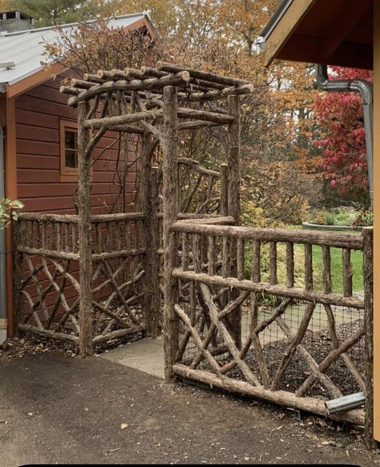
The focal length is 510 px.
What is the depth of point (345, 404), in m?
3.56
